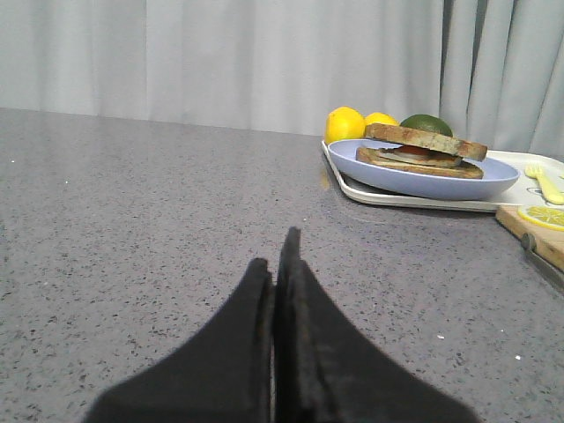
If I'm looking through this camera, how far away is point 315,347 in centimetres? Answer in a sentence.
I'd estimate 7.5 cm.
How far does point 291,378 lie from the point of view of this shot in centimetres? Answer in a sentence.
It's about 8.1 cm away.
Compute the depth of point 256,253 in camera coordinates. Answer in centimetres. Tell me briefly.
Somewhere near 34.6 cm.
